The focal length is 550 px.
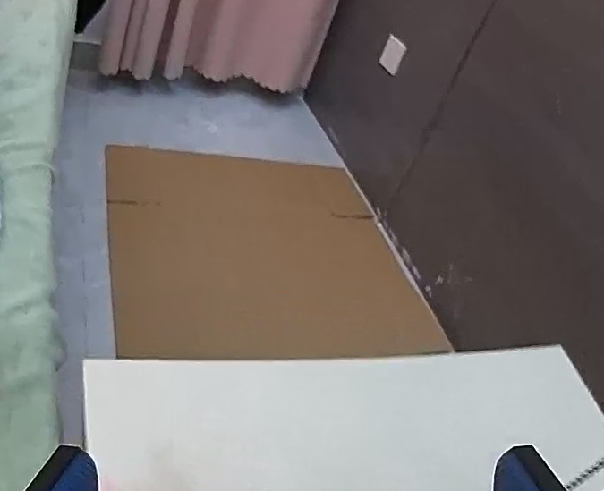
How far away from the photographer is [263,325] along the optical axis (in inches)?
40.20

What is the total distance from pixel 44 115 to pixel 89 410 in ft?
1.274

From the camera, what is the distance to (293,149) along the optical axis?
159.7 centimetres

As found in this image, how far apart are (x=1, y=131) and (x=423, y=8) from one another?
1.121 metres

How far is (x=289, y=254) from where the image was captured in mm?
1214

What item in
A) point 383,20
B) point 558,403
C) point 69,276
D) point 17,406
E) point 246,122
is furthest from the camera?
point 246,122

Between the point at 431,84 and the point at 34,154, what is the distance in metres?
1.003

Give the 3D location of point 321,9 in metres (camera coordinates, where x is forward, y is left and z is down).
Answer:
(1.587, -0.062, -0.729)

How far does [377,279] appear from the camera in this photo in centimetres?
124.3

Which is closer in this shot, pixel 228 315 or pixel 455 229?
pixel 228 315

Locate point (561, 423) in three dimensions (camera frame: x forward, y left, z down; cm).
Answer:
(42.1, -22.6, 14.9)

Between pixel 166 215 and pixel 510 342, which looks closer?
pixel 510 342

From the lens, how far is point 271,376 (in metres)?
0.370

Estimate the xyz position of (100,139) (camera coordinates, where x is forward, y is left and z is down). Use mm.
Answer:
(1334, 514, -279)

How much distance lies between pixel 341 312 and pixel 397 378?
0.712 metres

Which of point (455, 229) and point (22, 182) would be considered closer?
point (22, 182)

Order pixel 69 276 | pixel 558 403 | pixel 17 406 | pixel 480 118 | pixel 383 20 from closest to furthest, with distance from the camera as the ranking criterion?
pixel 17 406 → pixel 558 403 → pixel 69 276 → pixel 480 118 → pixel 383 20

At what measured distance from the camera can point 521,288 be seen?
0.986 metres

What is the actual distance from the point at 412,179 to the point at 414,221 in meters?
0.104

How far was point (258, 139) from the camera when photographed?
1569mm

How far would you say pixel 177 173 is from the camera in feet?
4.330

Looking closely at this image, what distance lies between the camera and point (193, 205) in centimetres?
124.0

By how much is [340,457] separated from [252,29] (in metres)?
1.524
